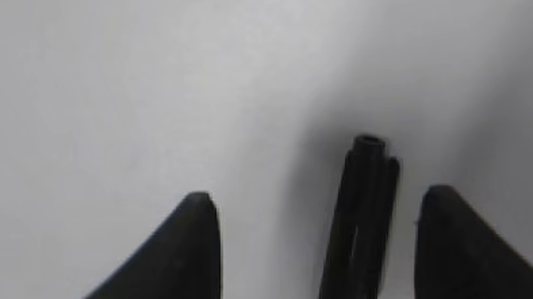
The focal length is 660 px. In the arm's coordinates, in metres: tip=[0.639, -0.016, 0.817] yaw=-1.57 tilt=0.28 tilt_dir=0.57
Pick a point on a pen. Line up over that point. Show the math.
Pen: pixel (351, 275)
Spot straight below the gripper: (338, 182)
Error right in the image ≈ 0.004 m
Error up in the image ≈ -0.023 m
Image right, in the arm's axes = (cos(yaw), sin(yaw)) = (cos(-1.57), sin(-1.57)) = (0.001, -1.000)
Image up, in the arm's axes = (-sin(yaw), cos(yaw)) = (1.000, 0.001)
Move = error right × image right + error up × image up = 0.004 × (0.001, -1.000) + (-0.023) × (1.000, 0.001) = (-0.023, -0.004) m
Goal = tip + move = (0.639, -0.016) + (-0.023, -0.004) = (0.616, -0.020) m
Length of the move = √((-0.023)² + (-0.004)²) = 0.023 m
Lined up before the move (within 0.02 m)? 0.023 ≥ 0.02, so no
